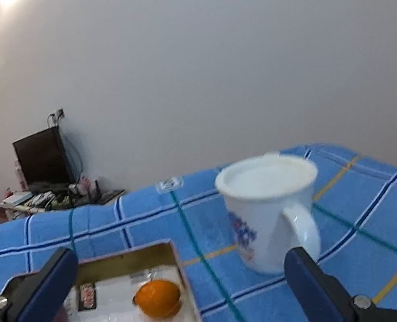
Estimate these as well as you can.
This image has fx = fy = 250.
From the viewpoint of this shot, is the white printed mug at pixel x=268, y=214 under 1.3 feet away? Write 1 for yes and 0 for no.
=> 1
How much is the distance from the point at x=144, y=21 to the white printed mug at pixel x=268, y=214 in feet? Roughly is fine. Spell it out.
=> Four feet
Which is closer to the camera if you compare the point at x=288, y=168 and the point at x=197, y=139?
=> The point at x=288, y=168
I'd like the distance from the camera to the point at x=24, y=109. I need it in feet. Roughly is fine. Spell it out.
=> Six feet
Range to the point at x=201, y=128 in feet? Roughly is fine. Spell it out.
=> Four feet
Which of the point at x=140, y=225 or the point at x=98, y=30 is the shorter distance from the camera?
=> The point at x=140, y=225
